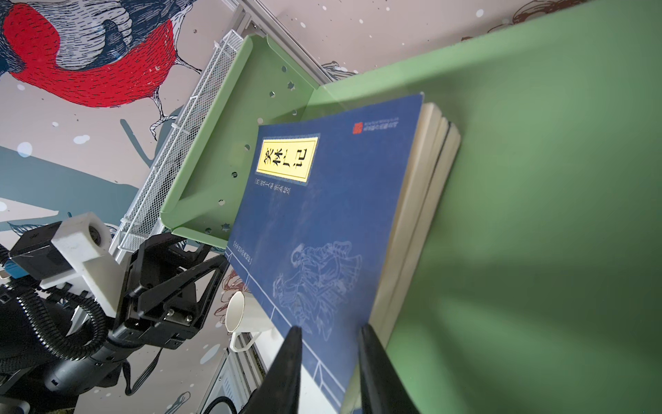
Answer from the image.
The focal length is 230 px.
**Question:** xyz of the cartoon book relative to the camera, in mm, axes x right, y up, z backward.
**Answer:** (11, 15, -123)

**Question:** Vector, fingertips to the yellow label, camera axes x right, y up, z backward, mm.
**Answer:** (-34, 86, -93)

